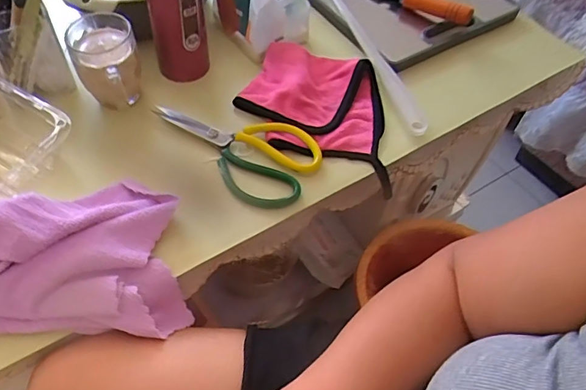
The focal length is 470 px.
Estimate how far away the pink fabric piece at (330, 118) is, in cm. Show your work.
Opposite edges: (232, 100), (387, 172)
Actual span across the line of sight ≈ 21.3 cm
Span in pixels = √((387 − 232)² + (172 − 100)²) = 171 px
Depth = focal length × actual span / span in pixels = 470 × 21.3 / 171 = 58.5 cm
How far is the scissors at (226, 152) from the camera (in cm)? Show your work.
Opposite edges: (160, 117), (312, 138)
Actual span across the line of sight ≈ 18.4 cm
Span in pixels = √((312 − 160)² + (138 − 117)²) = 153 px
Depth = focal length × actual span / span in pixels = 470 × 18.4 / 153 = 56.5 cm
